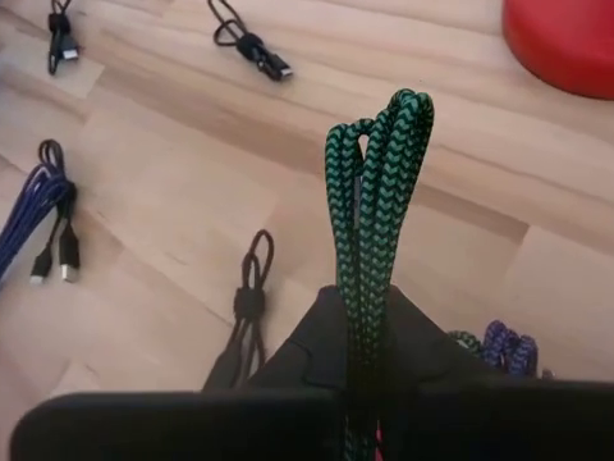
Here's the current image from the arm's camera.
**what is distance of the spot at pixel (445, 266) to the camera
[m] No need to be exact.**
0.24 m

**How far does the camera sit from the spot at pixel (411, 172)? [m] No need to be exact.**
0.09 m

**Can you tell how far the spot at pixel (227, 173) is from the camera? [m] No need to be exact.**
0.32 m

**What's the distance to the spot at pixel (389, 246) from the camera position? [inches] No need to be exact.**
4 in

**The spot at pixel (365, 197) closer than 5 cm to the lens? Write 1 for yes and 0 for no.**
0

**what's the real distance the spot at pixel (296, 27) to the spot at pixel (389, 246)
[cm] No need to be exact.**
31 cm

